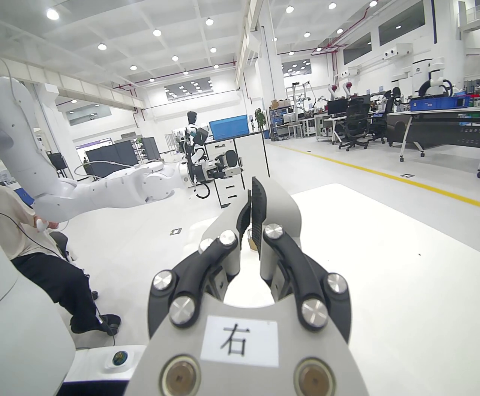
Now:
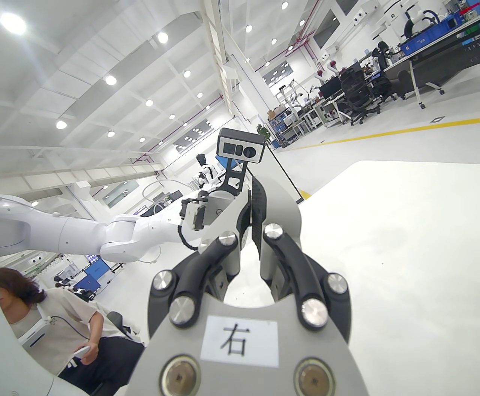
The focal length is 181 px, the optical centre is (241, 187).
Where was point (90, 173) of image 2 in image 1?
[64, 79]
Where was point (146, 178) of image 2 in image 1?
[122, 110]
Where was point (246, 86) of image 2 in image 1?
[263, 64]
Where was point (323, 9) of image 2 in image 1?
[364, 28]
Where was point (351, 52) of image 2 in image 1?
[368, 82]
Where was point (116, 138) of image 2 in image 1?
[106, 54]
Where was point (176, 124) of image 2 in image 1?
[176, 67]
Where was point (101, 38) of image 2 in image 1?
out of view
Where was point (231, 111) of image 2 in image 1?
[237, 82]
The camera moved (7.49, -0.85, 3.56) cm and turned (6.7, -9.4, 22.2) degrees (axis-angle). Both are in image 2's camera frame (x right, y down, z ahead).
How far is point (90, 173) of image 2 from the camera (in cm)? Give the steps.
In image 1: (64, 79)
Lens distortion: too large to triangulate
Depth by eye: about 518.6 cm
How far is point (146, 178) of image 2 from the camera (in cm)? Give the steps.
In image 1: (122, 110)
Lens distortion: too large to triangulate
Depth by eye: about 644.5 cm
